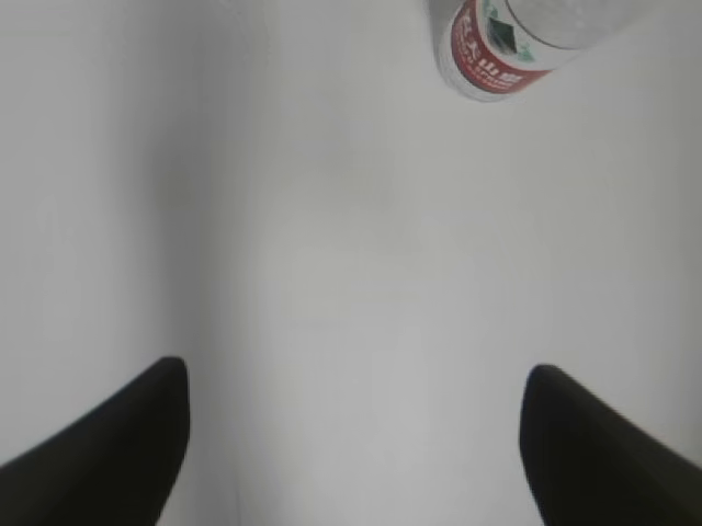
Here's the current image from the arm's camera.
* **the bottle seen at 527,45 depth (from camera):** 25.8 cm
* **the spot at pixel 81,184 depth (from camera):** 34.5 cm
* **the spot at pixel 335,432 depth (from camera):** 35.7 cm
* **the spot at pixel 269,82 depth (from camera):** 35.0 cm
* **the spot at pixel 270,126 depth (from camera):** 35.1 cm
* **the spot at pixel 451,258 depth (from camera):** 35.9 cm
